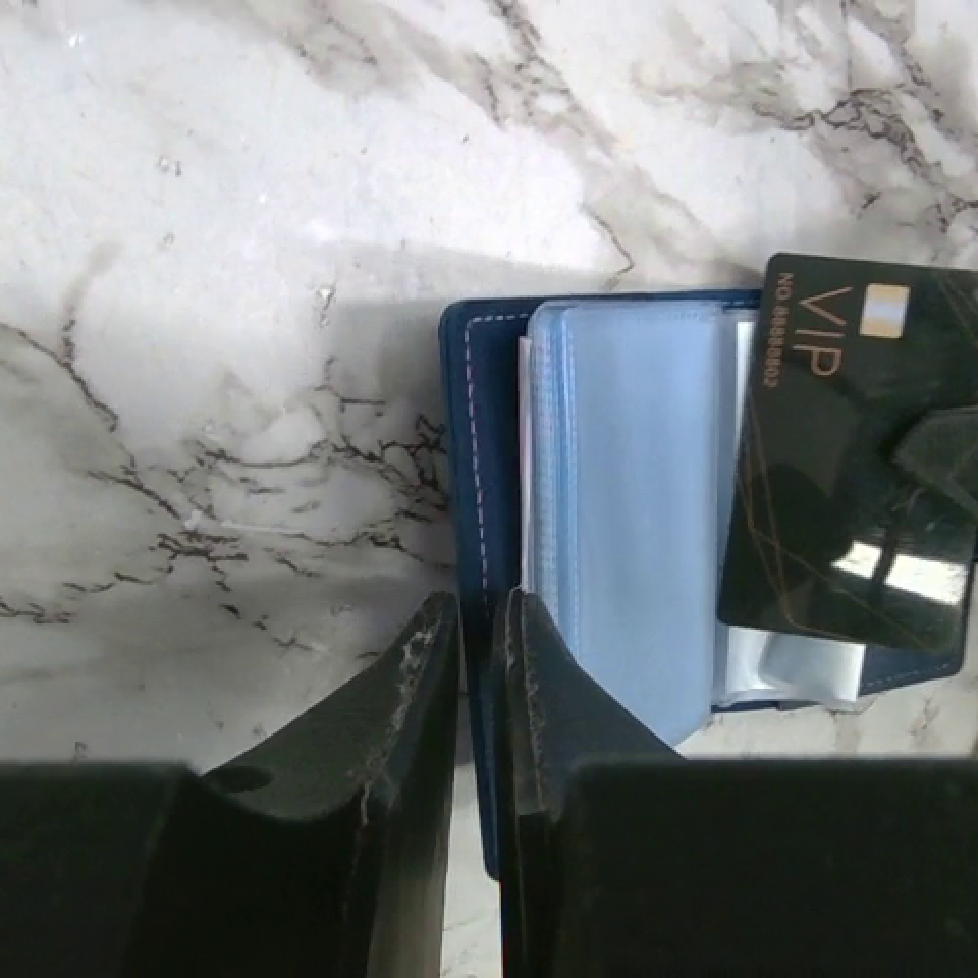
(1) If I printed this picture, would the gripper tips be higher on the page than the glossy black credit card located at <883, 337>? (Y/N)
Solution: N.
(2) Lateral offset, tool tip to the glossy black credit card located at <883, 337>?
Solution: For the glossy black credit card located at <883, 337>: 0.083 m right.
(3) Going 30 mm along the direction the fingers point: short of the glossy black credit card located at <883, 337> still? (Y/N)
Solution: Y
